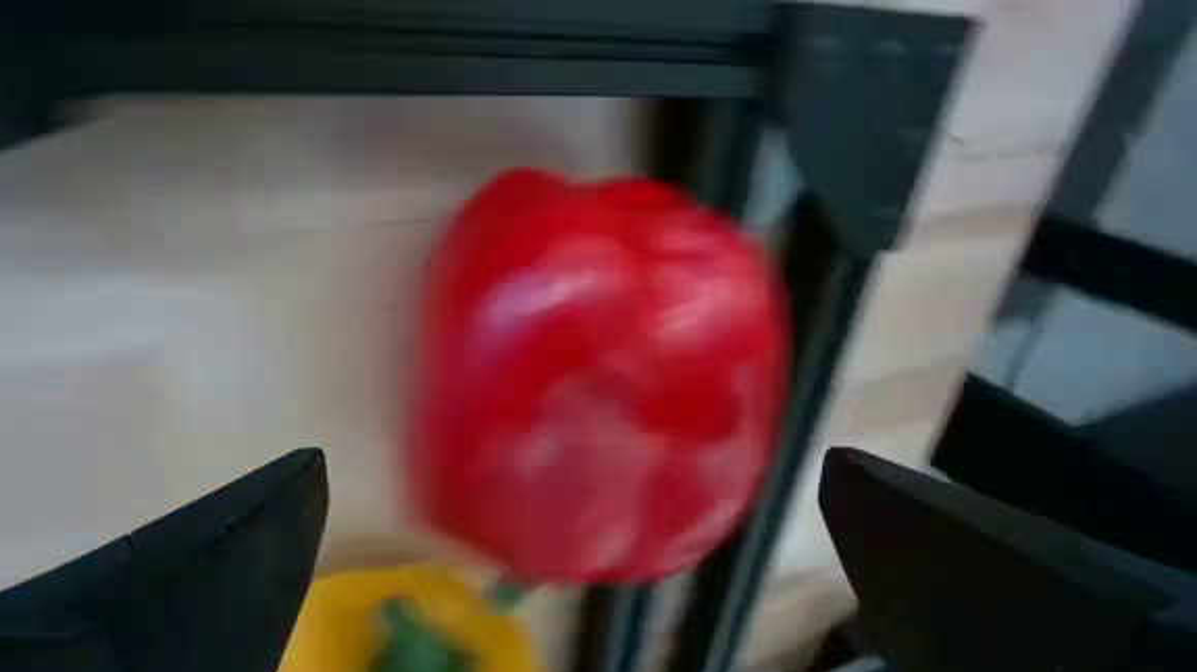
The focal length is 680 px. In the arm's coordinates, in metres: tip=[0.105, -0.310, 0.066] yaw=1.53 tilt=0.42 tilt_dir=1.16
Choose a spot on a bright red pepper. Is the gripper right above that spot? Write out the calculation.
Bright red pepper: at (594, 375)
Where the gripper would land: (553, 436)
Error right in the image ~ 0.008 m
Error up in the image ~ 0.010 m
Image right, in the arm's axes = (cos(yaw), sin(yaw)) = (cos(1.53), sin(1.53)) = (0.041, 0.999)
Image up, in the arm's axes = (-sin(yaw), cos(yaw)) = (-0.999, 0.041)
Move = error right * image right + error up * image up = 0.008 * (0.041, 0.999) + 0.010 * (-0.999, 0.041) = (-0.010, 0.008) m
Goal = tip + move = (0.105, -0.310) + (-0.010, 0.008) = (0.095, -0.302) m
Distance to move = sqrt((-0.010)**2 + 0.008**2) = 0.013 m
Lined up (within 0.02 m)? 0.013 < 0.02, so yes
